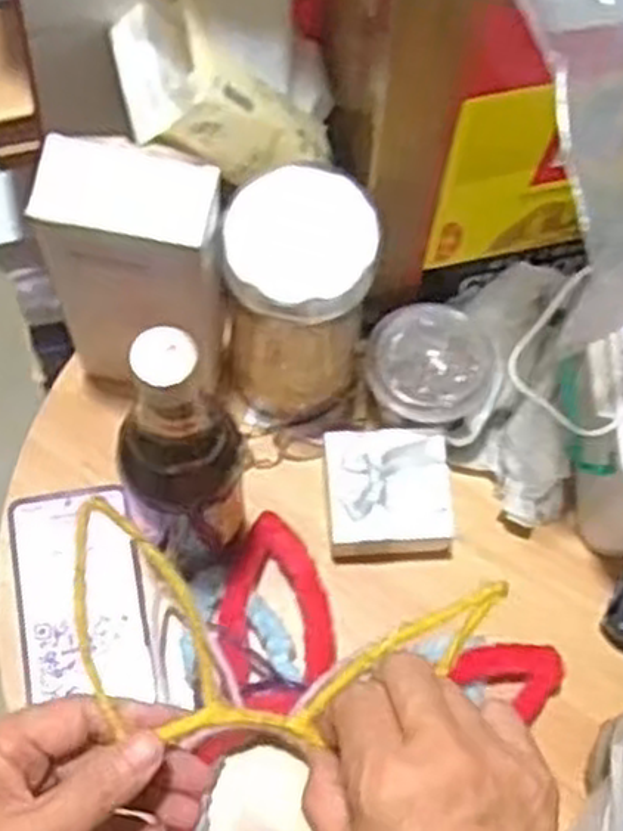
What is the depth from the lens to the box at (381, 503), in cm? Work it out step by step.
Edges: (391, 428), (390, 556)
Actual span across the line of sight ≈ 8.1 cm
Span in the image = √((391 − 390)² + (556 − 428)²) = 128 px
Focal length ≈ 1050 px
Depth = focal length × actual span / span in the image = 1050 × 8.1 / 128 = 66.4 cm
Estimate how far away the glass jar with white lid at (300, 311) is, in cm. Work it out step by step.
Edges: (300, 165), (300, 423)
Actual span across the line of sight ≈ 15.6 cm
Span in the image = 423 − 165 = 258 px
Depth = focal length × actual span / span in the image = 1050 × 15.6 / 258 = 63.5 cm
